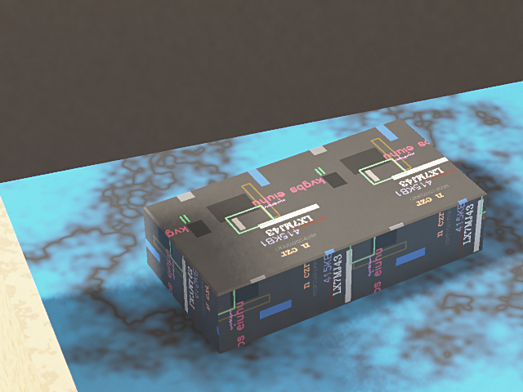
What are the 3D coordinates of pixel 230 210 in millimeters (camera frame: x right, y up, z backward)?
(-13, -6, -656)

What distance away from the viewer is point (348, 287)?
2.134 feet

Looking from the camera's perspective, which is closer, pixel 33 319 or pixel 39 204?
pixel 33 319

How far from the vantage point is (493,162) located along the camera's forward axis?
736 mm

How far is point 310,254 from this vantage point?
0.632m

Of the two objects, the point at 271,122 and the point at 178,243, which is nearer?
the point at 178,243

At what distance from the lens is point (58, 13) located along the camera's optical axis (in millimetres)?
961

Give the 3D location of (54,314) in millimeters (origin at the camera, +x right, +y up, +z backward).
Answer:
(-88, -51, -654)

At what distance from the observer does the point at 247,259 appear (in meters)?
0.630

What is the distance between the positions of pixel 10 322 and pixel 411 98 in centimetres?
63.0

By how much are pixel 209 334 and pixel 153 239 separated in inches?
2.07

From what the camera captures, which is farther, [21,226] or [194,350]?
[21,226]

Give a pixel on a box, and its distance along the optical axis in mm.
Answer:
[312,232], 643 mm

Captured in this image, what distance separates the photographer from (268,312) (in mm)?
633

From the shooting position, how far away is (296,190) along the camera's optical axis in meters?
0.667

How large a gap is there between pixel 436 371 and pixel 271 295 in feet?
0.242

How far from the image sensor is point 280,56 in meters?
1.033

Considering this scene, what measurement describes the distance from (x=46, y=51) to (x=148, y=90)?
0.077m
